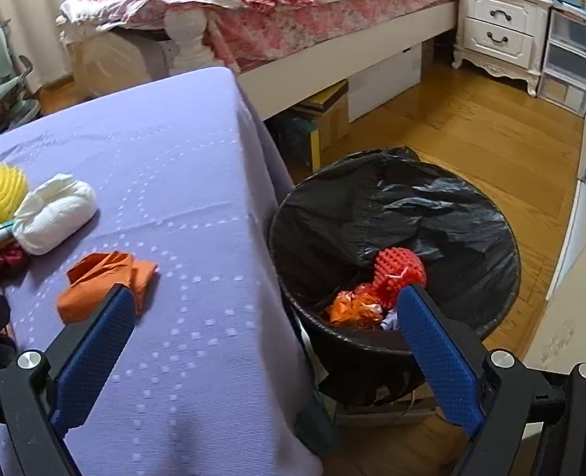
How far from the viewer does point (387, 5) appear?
103.8cm

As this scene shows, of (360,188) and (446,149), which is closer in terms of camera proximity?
(360,188)

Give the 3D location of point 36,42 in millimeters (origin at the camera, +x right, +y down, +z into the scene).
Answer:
(-2041, -1498, 1847)

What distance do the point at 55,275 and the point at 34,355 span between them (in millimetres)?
139

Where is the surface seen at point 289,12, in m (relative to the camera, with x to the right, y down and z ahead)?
(0.001, -0.594, 0.779)

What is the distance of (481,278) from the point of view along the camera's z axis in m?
0.328

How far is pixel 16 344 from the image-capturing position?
0.145m

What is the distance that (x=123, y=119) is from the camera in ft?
1.009

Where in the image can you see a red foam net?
(398, 270)

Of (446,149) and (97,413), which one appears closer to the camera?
(97,413)

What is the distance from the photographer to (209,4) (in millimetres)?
572

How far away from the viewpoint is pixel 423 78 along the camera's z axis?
1.593 meters

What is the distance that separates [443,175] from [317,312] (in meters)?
0.227

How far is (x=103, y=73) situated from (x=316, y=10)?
1.102 metres

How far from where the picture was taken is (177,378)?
0.440 feet

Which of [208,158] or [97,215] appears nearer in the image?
[97,215]

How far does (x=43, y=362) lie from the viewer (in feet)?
0.212

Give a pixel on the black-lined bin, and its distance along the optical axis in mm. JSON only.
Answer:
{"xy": [510, 248], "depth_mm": 316}

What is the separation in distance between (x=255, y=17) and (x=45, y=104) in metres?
2.286
